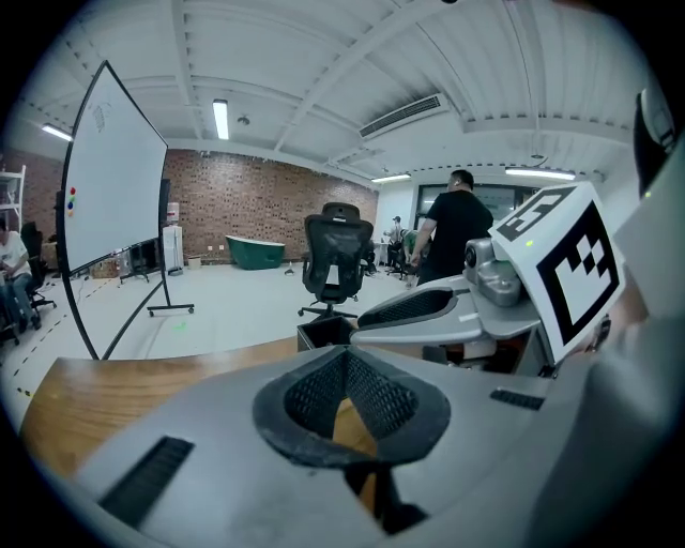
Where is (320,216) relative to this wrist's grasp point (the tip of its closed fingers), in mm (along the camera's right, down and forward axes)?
(-180, -452, 1058)

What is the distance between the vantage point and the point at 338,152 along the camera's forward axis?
11.627ft

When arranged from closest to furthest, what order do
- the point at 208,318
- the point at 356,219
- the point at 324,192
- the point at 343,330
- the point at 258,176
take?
the point at 343,330
the point at 356,219
the point at 208,318
the point at 258,176
the point at 324,192

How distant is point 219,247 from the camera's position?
3.114m

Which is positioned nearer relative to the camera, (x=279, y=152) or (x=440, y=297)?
(x=440, y=297)

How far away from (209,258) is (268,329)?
284.1 centimetres

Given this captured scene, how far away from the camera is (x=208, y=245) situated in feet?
9.646

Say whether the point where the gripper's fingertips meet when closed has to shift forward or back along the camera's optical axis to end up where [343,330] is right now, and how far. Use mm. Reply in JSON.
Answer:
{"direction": "forward", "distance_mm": 170}

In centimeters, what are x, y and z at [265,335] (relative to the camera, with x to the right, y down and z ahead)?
(-75.0, 63.6, 141.3)

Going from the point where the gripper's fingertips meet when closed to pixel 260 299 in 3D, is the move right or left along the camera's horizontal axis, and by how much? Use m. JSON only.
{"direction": "left", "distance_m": 1.163}

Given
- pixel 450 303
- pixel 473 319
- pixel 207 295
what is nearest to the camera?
pixel 473 319

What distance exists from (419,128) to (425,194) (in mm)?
2949

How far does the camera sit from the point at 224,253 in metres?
3.198

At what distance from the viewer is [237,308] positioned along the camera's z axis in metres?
1.740

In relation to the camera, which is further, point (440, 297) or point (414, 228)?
point (414, 228)

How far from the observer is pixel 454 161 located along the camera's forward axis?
9.515 feet

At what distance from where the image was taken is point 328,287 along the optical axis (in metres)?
1.333

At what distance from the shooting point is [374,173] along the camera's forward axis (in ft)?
15.259

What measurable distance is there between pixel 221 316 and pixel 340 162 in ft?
14.288

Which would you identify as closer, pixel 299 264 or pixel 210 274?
pixel 210 274

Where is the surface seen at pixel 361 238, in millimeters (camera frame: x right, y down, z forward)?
(138, -249, 1241)

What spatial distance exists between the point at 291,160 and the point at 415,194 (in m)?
3.653

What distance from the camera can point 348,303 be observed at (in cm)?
226.4

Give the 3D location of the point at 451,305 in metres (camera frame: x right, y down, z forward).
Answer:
(0.079, 0.026, 0.104)

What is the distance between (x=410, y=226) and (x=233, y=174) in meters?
4.862

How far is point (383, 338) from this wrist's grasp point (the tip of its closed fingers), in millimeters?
22

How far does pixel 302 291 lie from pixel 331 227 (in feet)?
5.199
